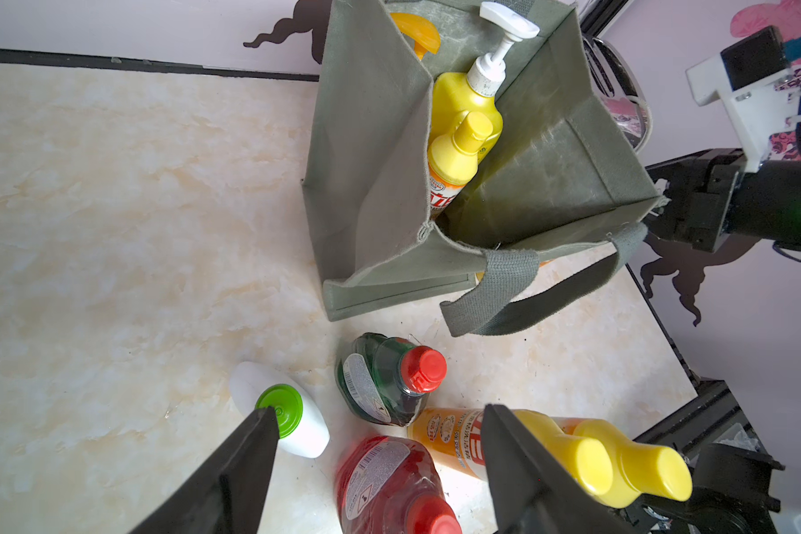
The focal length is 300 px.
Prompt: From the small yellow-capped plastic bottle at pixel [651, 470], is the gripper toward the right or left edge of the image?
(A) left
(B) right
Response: (A) left

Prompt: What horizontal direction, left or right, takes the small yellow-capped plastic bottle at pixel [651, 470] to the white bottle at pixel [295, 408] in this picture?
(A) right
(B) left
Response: (B) left

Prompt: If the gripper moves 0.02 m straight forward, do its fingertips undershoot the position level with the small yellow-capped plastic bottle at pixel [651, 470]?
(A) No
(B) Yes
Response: (B) Yes

